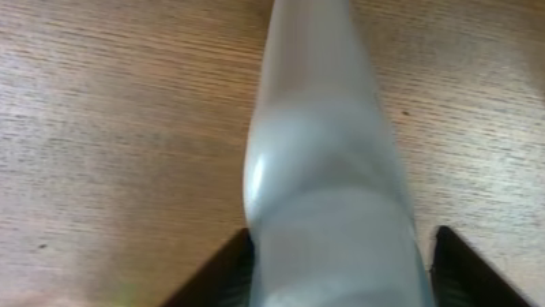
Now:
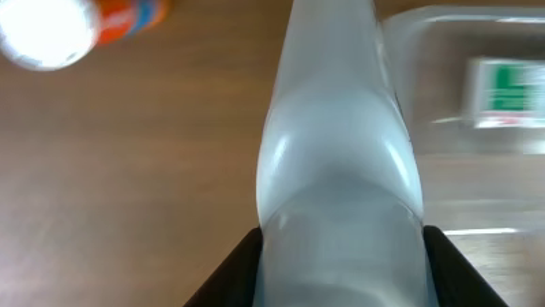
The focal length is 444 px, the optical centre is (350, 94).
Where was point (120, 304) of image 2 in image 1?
[106, 263]
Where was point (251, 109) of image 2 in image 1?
[358, 11]
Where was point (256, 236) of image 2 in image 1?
on the gripper
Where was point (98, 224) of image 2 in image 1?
[69, 155]
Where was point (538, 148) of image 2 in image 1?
out of view
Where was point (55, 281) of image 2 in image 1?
[6, 220]
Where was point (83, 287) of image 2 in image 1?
[50, 234]
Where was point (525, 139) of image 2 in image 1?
out of view
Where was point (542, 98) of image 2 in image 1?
out of view
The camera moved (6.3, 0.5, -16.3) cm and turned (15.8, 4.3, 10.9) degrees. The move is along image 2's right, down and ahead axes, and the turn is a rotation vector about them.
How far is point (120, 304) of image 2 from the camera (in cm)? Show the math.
In image 1: (106, 263)
Lens distortion: small
Without the rotation = (106, 263) rotated by (-15.8, -4.3, -10.9) degrees = (68, 499)
Shift in y = 499 - 304 = 195 px
Pixels from centre = 499 - 94 = 405 px
Depth = (focal length · move down - pixels from centre · move ahead) / shift = (444 · 0.5 - 405 · (-16.3)) / 195 = (222 - (-6601.5)) / 195 = 6823.5 / 195 = 35.0 cm
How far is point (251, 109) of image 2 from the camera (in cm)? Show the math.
In image 1: (358, 11)
Lens distortion: small
Without the rotation = (358, 11) rotated by (-15.8, -4.3, -10.9) degrees = (321, 137)
Shift in x = 321 - 251 = 70 px
Pixels from centre = 321 - 350 = -29 px
Depth = (focal length · move right - pixels from centre · move ahead) / shift = (444 · 6.3 - (-29) · (-16.3)) / 70 = (2797.2 - 472.7) / 70 = 2324.5 / 70 = 33.2 cm
